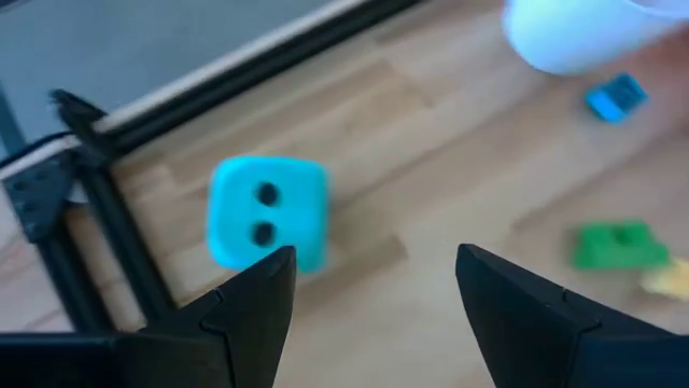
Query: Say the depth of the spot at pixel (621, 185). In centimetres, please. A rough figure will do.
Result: roughly 33cm
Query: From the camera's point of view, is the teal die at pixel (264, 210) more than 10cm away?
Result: yes
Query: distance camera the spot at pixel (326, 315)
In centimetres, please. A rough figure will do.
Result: roughly 31cm
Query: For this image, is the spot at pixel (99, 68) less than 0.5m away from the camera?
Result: yes
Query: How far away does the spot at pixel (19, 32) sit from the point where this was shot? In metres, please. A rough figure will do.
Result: roughly 0.34m
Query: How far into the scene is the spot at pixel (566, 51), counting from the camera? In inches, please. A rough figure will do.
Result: roughly 12in
